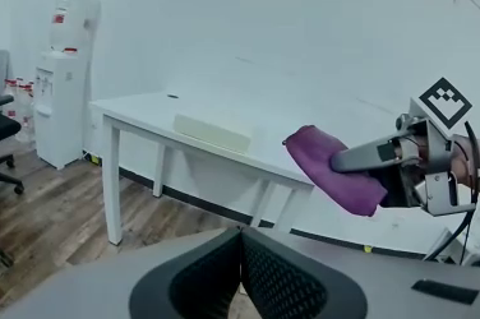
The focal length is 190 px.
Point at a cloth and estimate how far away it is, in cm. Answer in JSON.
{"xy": [330, 174], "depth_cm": 23.5}
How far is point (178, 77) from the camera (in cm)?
115.5
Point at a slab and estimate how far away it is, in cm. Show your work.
Position in the image: (211, 132)
Edge pixels: (174, 122), (248, 146)
Apparent size = sqrt((248 - 174)^2 + (146 - 122)^2) = 78 px
Real size: about 24.4 cm
Distance from the camera = focal length * real size / apparent size = 190 * 24.4 / 78 = 59.4 cm
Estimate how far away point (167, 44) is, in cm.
110.7
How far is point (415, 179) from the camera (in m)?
0.194
